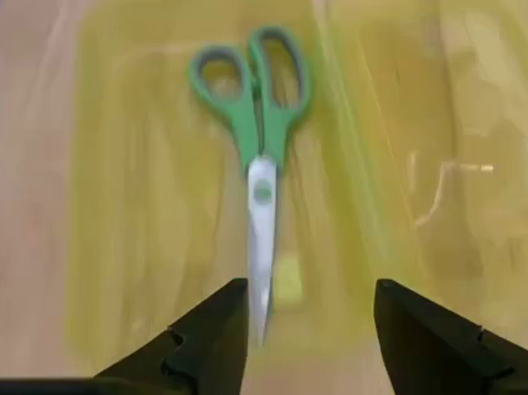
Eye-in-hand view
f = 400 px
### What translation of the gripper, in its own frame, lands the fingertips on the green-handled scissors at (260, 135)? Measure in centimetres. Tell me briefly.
Shift 2.1 centimetres left, 2.3 centimetres up and 13.8 centimetres forward.

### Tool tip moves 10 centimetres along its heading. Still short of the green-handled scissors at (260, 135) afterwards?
yes

